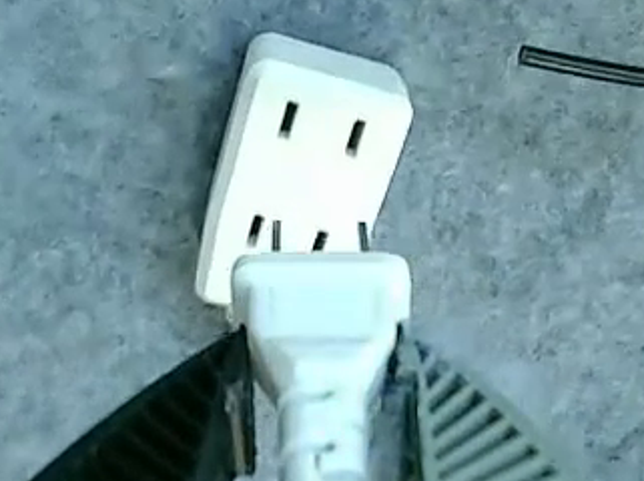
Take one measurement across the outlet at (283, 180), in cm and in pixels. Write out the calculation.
Actual size ≈ 3.1 cm
Endpoints: (217, 161), (379, 207)
Size in the image = √((379 − 217)² + (207 − 161)²) = 168 px
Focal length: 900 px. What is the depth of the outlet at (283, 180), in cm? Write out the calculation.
Distance from the camera = focal length × actual size ÷ size in the image = 900 × 3.1 ÷ 168 = 16.6 cm
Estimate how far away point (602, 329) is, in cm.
20.0
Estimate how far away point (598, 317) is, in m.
0.199
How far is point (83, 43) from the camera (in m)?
0.167
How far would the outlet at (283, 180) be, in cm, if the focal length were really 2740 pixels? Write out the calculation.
Distance from the camera = focal length × actual size ÷ size in the image = 2740 × 3.1 ÷ 168 = 50.6 cm
